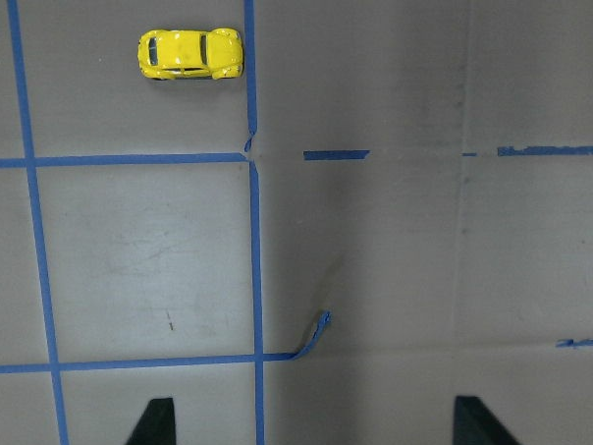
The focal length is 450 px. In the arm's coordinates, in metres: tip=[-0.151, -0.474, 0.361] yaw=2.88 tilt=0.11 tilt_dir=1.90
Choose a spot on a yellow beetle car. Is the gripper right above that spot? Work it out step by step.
Yellow beetle car: at (168, 54)
Where the gripper would land: (272, 226)
Error right in the image ≈ -0.101 m
Error up in the image ≈ 0.180 m
Image right, in the arm's axes = (cos(yaw), sin(yaw)) = (cos(2.88), sin(2.88)) = (-0.966, 0.259)
Image up, in the arm's axes = (-sin(yaw), cos(yaw)) = (-0.259, -0.966)
Move = error right * image right + error up * image up = -0.101 * (-0.966, 0.259) + 0.180 * (-0.259, -0.966) = (0.051, -0.200) m
Target = tip + move = (-0.151, -0.474) + (0.051, -0.200) = (-0.100, -0.674) m
Length of the move = sqrt(0.051^2 + (-0.200)^2) = 0.206 m
Lined up (within 0.02 m)? 0.206 >= 0.02, so no
